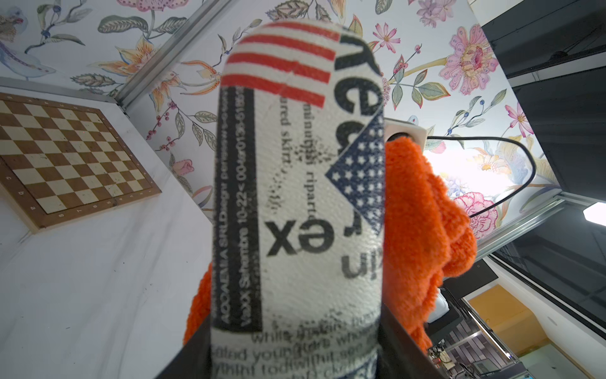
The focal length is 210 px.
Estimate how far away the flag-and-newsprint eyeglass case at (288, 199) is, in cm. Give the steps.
Physical span ~ 5.2 cm
Opposite edges: (214, 198), (383, 202)
Span in the image = sqrt((383 - 214)**2 + (202 - 198)**2) = 169 px
Depth = focal length * physical span / span in the image = 210 * 5.2 / 169 = 6.5 cm
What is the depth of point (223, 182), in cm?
6.1
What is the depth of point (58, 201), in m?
0.341
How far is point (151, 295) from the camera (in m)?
0.395
